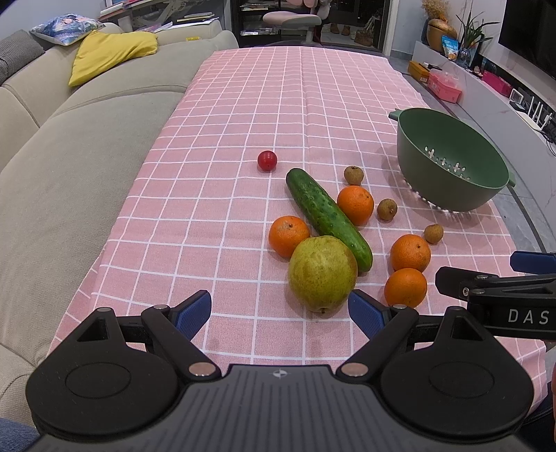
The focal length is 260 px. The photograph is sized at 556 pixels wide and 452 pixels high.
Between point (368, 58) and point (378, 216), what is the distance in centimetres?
81.4

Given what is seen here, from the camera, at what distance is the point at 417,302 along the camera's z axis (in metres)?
0.23

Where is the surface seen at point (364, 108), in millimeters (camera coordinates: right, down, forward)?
(185, -275, 505)

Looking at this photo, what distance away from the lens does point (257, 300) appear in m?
0.26

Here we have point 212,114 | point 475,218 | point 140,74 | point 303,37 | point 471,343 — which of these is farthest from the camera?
point 303,37

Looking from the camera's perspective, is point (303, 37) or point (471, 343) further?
point (303, 37)

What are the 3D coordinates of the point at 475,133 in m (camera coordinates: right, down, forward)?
(0.345, -0.176, 0.338)

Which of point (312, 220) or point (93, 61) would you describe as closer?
point (312, 220)

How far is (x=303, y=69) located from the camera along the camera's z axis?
652 millimetres

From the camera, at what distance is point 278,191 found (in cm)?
34.5

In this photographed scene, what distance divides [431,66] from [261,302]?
2.56 meters

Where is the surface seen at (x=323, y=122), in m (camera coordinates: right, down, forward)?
(0.081, -0.208, 0.457)

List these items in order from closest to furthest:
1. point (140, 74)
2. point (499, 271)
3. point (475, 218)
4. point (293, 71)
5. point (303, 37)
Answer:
point (499, 271) → point (475, 218) → point (293, 71) → point (140, 74) → point (303, 37)

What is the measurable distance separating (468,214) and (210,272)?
0.38 m

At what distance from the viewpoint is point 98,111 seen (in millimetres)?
546

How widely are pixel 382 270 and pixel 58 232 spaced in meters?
0.48

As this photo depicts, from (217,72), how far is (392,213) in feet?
2.14

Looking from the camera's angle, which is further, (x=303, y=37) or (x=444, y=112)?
(x=303, y=37)

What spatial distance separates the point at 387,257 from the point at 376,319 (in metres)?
0.20

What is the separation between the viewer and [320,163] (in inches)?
15.03

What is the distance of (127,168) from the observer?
0.40 m

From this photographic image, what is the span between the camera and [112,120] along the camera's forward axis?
0.50 m

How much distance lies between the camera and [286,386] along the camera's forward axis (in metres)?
0.06
